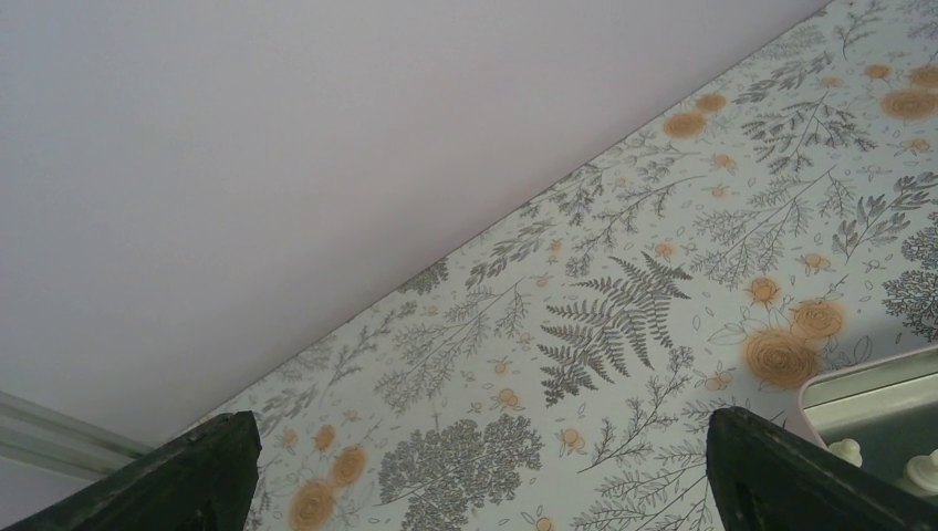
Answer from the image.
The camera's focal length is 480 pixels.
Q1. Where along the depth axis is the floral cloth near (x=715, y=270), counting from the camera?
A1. 0.382m.

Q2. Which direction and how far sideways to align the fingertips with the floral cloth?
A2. Right: 0.190m.

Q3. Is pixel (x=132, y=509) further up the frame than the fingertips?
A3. No.

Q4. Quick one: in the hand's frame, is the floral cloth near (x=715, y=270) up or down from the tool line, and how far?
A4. Down: 0.094m.

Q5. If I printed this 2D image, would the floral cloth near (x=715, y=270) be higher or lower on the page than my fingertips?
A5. Higher.

